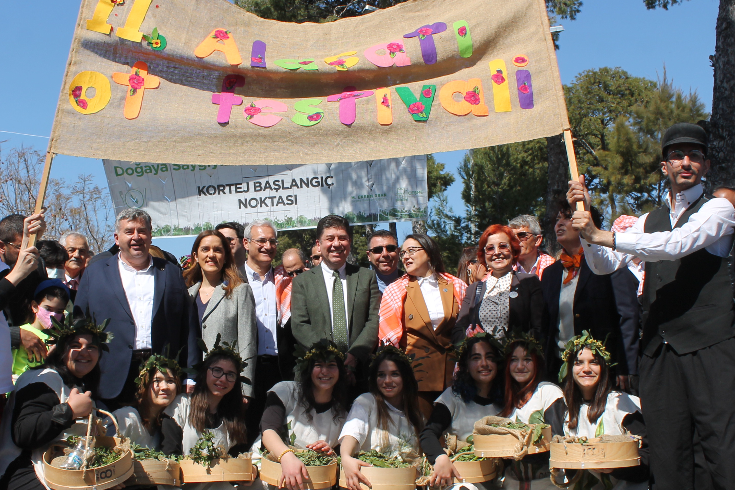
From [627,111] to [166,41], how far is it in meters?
33.3

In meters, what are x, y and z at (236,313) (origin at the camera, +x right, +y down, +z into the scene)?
(-0.89, 0.47, 5.42)

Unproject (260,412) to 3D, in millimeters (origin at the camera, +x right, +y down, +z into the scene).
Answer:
(-753, 1182, 5620)

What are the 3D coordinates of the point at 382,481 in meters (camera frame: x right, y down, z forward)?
(0.08, 1.28, 4.35)

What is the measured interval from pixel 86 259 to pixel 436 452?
3917 millimetres

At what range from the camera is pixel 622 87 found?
121 ft

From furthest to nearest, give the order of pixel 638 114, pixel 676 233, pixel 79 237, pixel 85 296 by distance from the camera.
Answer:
pixel 638 114, pixel 79 237, pixel 85 296, pixel 676 233

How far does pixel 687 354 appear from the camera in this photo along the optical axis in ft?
13.2

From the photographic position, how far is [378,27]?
5.44 m

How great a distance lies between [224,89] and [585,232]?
103 inches

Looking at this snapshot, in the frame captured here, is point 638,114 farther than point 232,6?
Yes

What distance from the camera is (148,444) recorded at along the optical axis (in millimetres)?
4651

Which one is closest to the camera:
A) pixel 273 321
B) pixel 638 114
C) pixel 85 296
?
pixel 85 296

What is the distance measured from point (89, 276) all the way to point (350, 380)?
70.1 inches

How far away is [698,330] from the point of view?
4.01 metres

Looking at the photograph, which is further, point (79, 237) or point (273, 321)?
point (79, 237)

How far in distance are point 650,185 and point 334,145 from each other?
97.1 feet

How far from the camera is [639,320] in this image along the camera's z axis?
4940 mm

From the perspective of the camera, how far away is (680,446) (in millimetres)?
4060

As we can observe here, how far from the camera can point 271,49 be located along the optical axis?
214 inches

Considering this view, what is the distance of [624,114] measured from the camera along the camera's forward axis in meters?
35.7

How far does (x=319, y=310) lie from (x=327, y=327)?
13 centimetres
